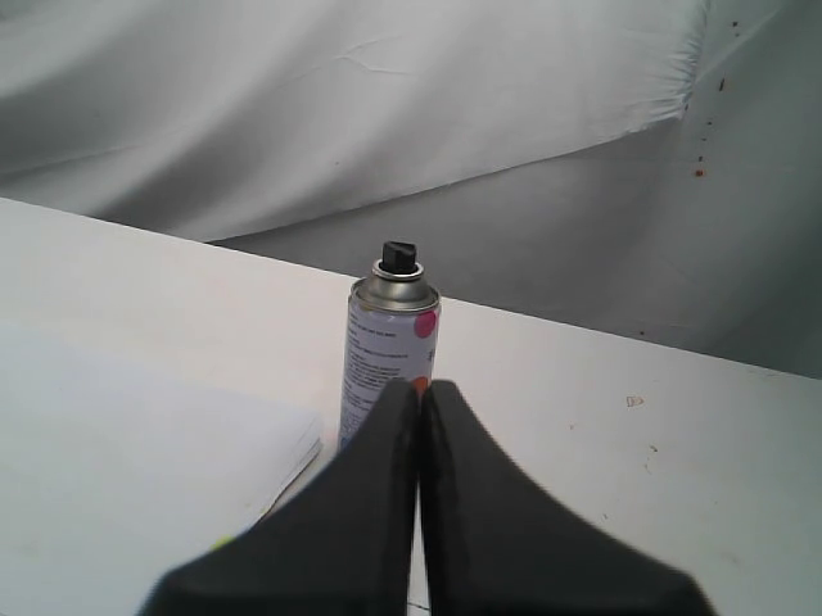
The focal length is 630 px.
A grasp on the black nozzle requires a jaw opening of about two centimetres.
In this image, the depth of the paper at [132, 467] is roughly forty-one centimetres.
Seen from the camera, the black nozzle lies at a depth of forty centimetres.
